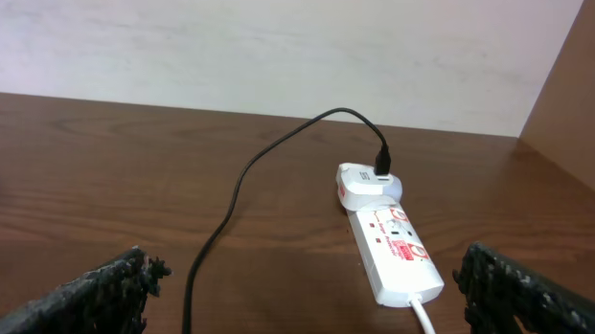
Compare the depth of the pale wall at x=281, y=51 and the spot at pixel x=355, y=182. Which is farther? The pale wall at x=281, y=51.
Checking: how far is the spot at pixel x=409, y=280 from my camera right now? In millimeters, please. ~278 millimeters.
Camera-wise, the spot at pixel x=245, y=263 or the spot at pixel x=302, y=211, which is closer? The spot at pixel x=245, y=263.
Depth to the spot at pixel x=110, y=100, please. In millimeters, please. ~578 millimeters.
How much distance separates the camera from the spot at pixel x=513, y=153? In millimeters, please. ~612 millimeters.
